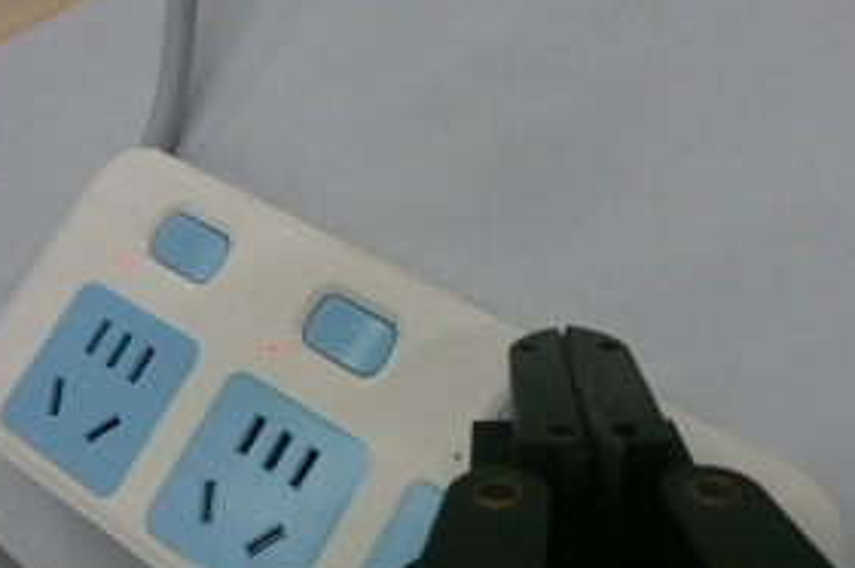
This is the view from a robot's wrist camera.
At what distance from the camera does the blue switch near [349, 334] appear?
4.9 inches
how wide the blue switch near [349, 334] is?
0.4 inches
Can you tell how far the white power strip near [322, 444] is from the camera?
4.7 inches
